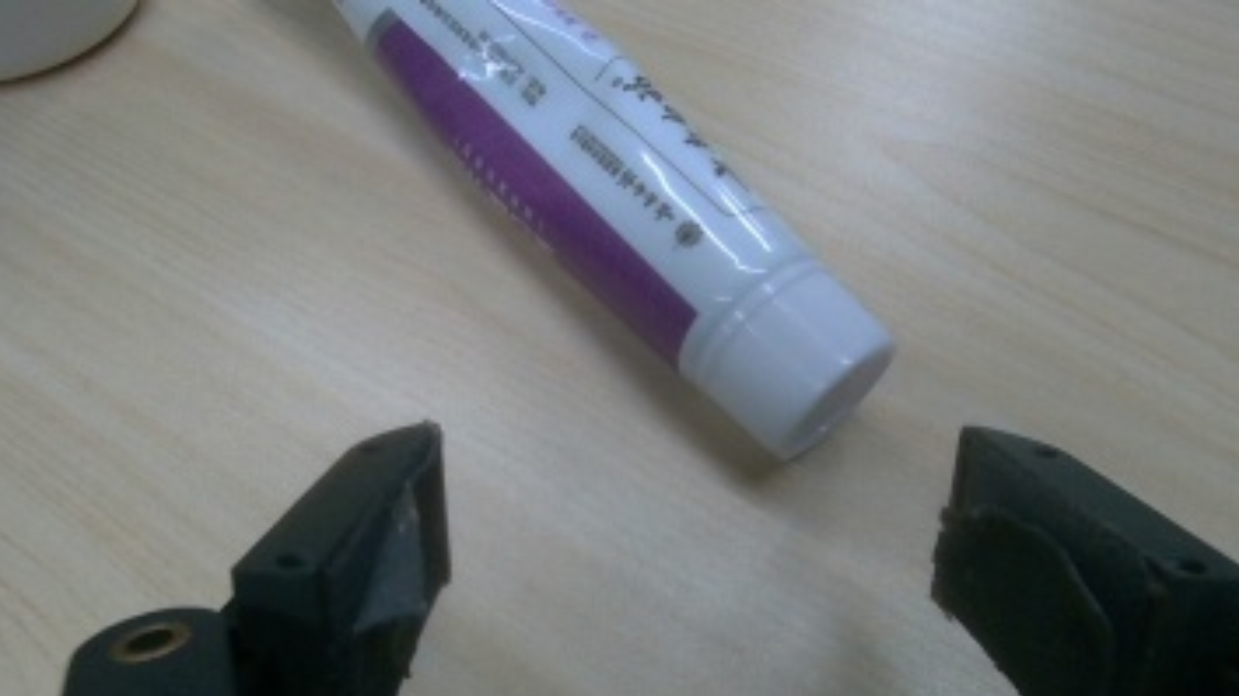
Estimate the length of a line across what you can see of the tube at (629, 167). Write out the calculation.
Actual size: about 3.3 cm
Edges: (550, 247), (681, 116)
Apparent size = sqrt((681 - 550)^2 + (247 - 116)^2) = 185 px
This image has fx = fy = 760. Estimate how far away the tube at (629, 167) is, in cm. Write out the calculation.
Distance = focal length * actual size / apparent size = 760 * 3.3 / 185 = 13.6 cm
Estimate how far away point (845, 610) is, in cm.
12.5
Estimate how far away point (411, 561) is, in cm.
8.0
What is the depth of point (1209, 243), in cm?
16.0
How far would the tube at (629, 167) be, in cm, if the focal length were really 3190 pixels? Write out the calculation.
Distance = focal length * actual size / apparent size = 3190 * 3.3 / 185 = 56.9 cm
